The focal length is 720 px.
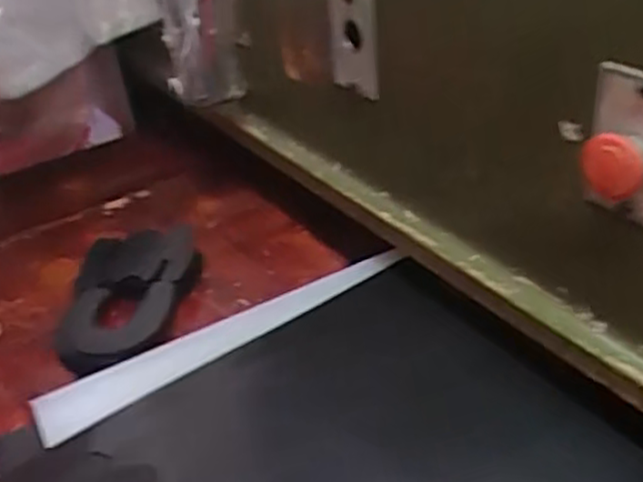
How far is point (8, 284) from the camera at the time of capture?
31.95 inches

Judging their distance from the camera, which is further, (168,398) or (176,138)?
(176,138)

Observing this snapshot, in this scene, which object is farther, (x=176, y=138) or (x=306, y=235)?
(x=176, y=138)

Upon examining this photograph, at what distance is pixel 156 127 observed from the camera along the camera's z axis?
1046 millimetres

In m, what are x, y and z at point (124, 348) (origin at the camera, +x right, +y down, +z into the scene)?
(-0.174, 0.095, 0.647)

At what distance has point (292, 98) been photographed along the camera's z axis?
76.7 cm

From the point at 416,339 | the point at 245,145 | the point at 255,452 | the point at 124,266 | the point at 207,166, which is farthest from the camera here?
the point at 207,166

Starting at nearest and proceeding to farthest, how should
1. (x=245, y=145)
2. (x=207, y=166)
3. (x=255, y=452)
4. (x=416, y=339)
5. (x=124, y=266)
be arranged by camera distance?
(x=255, y=452), (x=416, y=339), (x=124, y=266), (x=245, y=145), (x=207, y=166)

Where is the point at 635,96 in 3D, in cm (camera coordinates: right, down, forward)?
(17.8, -8.2, 40.4)

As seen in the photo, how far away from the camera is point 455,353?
0.61 m

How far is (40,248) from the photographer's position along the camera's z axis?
2.756ft

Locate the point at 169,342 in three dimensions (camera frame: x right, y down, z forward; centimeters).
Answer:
(-13.0, 8.7, 62.7)

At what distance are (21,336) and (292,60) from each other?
0.38 m

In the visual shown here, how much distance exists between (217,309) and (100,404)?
0.585 feet

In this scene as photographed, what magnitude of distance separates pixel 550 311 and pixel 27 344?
0.48m

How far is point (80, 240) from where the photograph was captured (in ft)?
2.73

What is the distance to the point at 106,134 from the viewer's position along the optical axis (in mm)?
1170

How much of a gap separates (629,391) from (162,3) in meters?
0.63

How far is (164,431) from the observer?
552 millimetres

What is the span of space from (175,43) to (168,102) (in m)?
0.18

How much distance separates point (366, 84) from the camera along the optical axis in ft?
2.06

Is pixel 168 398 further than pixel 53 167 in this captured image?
No

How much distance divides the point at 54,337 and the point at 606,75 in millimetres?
538
